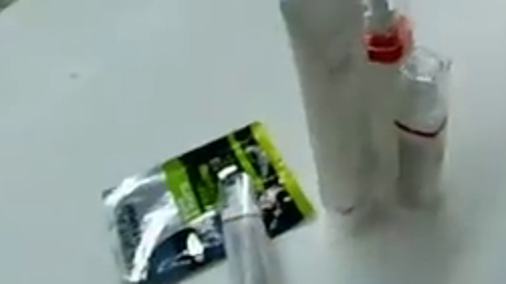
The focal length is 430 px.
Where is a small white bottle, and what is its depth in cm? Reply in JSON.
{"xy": [422, 75], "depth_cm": 22.6}
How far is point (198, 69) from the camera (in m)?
0.48
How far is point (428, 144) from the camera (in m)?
0.25
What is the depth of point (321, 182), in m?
0.27
